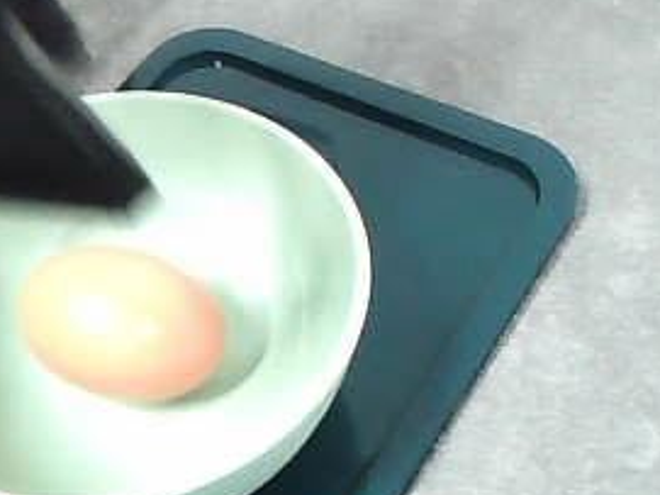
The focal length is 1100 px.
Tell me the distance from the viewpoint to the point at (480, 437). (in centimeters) 31.3cm
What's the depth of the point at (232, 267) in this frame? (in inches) 12.8in
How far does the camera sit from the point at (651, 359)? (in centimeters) 32.9cm
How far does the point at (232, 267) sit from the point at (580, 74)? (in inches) 6.2in
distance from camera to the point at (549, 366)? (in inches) 12.9in
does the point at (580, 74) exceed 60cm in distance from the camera no
